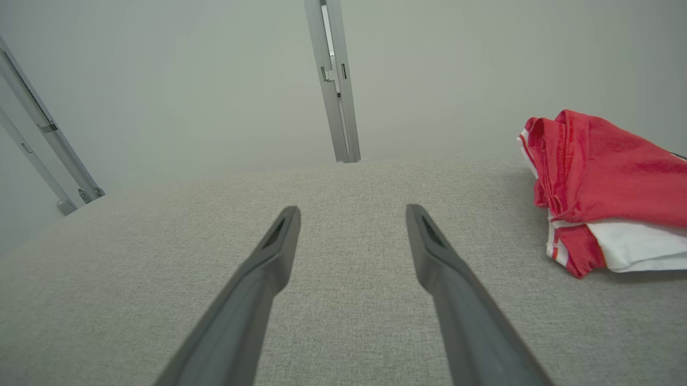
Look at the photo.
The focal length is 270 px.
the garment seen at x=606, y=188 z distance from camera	22 cm
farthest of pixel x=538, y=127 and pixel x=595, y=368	pixel x=538, y=127
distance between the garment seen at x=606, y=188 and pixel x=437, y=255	24 cm
